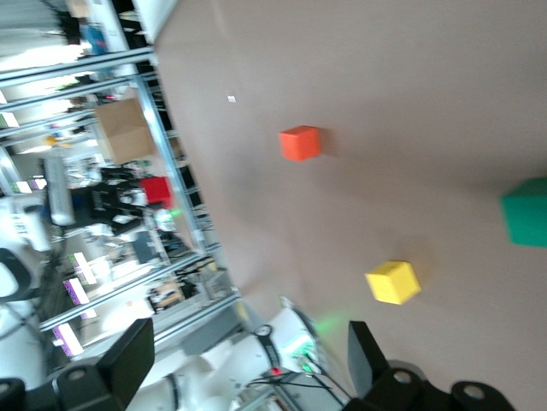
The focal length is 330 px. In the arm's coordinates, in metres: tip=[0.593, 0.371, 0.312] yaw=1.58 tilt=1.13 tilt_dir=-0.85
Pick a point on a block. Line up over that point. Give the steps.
Block: at (391, 282)
Where the gripper would land: right of the picture
Error right in the picture ≈ -0.070 m
Error up in the picture ≈ -0.257 m
Picture right, in the arm's axes = (cos(yaw), sin(yaw)) = (cos(1.58), sin(1.58)) = (-0.009, 1.000)
Picture up, in the arm's axes = (-sin(yaw), cos(yaw)) = (-1.000, -0.009)
Move = error right × picture right + error up × picture up = -0.070 × (-0.009, 1.000) + (-0.257) × (-1.000, -0.009) = (0.258, -0.068) m
Target = tip + move = (0.593, 0.371) + (0.258, -0.068) = (0.851, 0.303) m
Length of the move = √(0.258² + (-0.068)²) = 0.267 m
Lined up before moving (within 0.02 m)? 0.267 ≥ 0.02, so no
